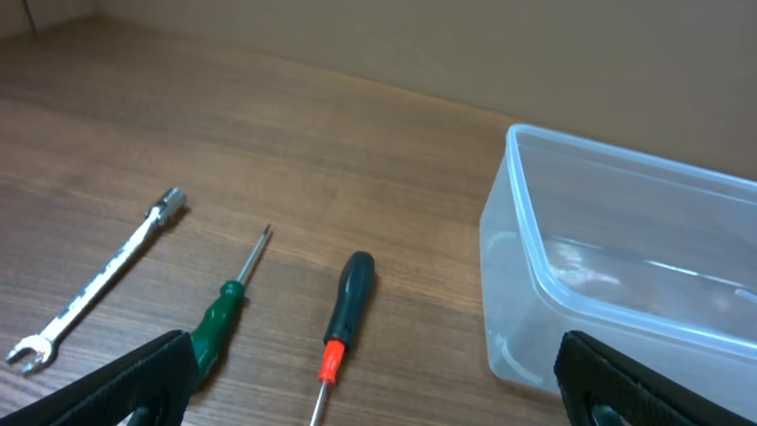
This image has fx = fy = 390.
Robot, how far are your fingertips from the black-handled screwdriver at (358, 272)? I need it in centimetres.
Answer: around 17.5 cm
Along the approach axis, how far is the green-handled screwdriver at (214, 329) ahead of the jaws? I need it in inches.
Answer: around 3.9 in
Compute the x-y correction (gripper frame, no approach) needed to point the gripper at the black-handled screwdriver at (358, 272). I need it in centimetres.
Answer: 1.4 cm left, 8.3 cm down
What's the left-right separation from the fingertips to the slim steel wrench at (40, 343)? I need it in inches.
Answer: 7.2 in left
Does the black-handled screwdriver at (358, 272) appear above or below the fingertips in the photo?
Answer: above
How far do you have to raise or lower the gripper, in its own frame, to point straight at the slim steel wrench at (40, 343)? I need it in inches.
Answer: 3.2 in down
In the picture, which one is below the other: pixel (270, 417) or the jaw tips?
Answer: pixel (270, 417)
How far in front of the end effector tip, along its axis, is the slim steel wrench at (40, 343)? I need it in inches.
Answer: around 3.2 in
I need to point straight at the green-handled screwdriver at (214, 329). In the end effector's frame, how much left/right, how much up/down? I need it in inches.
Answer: 3.8 in left, 3.4 in down
